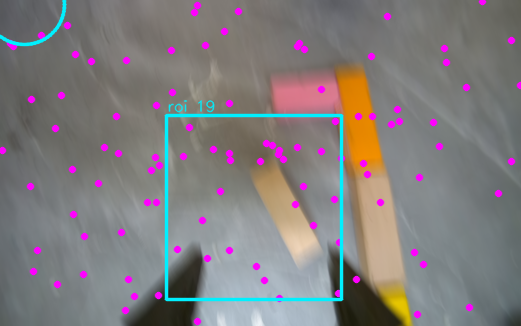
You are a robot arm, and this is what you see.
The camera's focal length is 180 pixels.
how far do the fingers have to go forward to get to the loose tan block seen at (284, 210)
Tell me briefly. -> Still 54 millimetres.
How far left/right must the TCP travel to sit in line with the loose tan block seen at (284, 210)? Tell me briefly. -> Maybe 19 millimetres right.
